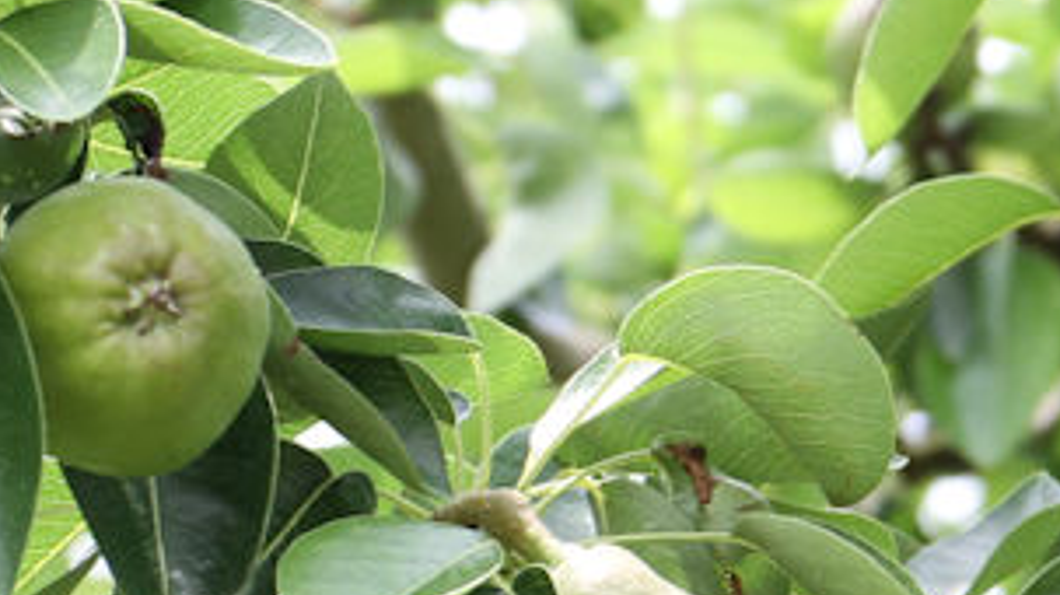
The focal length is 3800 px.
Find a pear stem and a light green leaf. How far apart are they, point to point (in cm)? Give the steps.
Pear stem: pixel (505, 523), depth ≈ 59.1 cm
Light green leaf: pixel (778, 365), depth ≈ 59.5 cm
Offset in the image plane ≈ 5.0 cm
Depth offset = 59.5 - 59.1 = 0.4 cm
Total distance = sqrt(offset in the image plane^2 + depth offset^2) = sqrt(5.0^2 + 0.4^2) = 5.0 cm
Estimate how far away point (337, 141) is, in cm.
63.9
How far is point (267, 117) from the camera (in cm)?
63.4
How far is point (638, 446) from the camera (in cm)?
64.1
